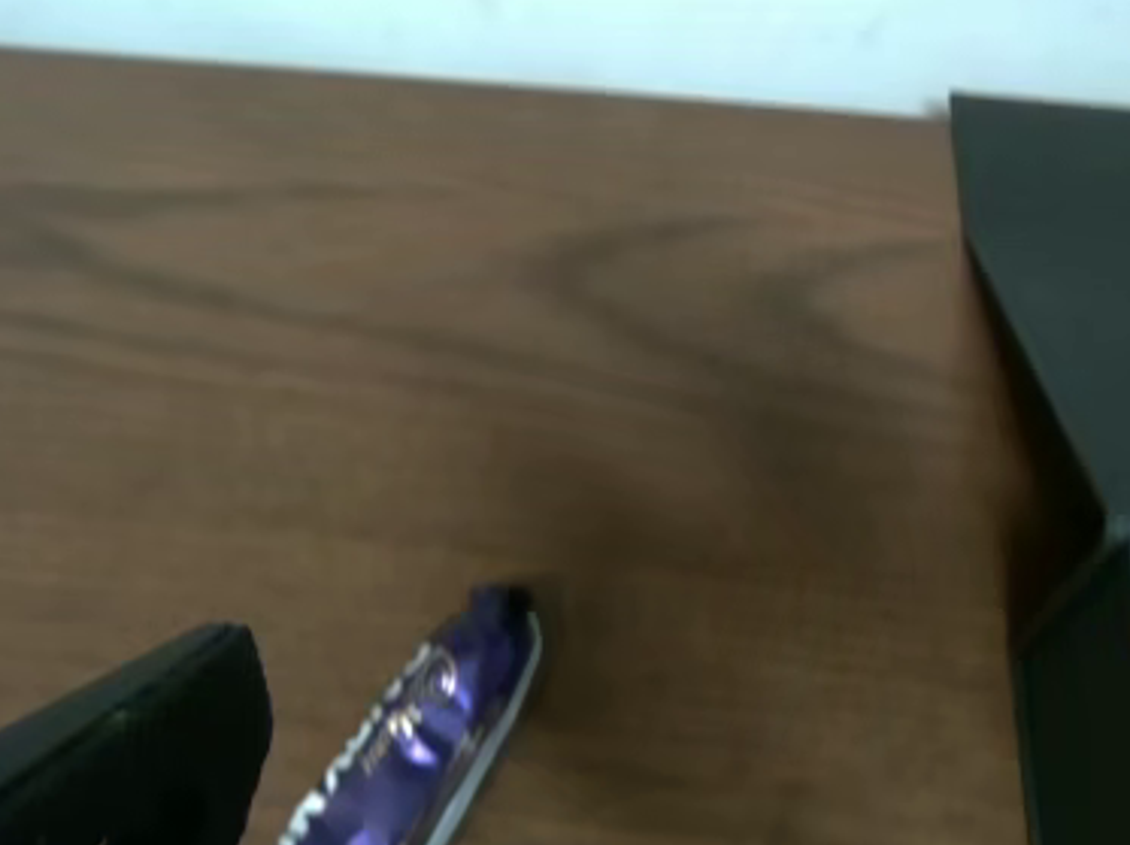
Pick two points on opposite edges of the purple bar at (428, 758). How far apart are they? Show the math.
Physical size ≈ 3.4 cm
Edges: (367, 712), (476, 794)
Size in the image = √((476 − 367)² + (794 − 712)²) = 136 px
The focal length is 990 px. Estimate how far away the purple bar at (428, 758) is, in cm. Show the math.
Depth = focal length × physical size ÷ size in the image = 990 × 3.4 ÷ 136 = 24.8 cm
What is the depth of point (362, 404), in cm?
32.7
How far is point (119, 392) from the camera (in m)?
0.324
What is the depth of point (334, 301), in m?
0.350
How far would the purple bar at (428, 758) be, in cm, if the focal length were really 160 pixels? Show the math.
Depth = focal length × physical size ÷ size in the image = 160 × 3.4 ÷ 136 = 4.0 cm
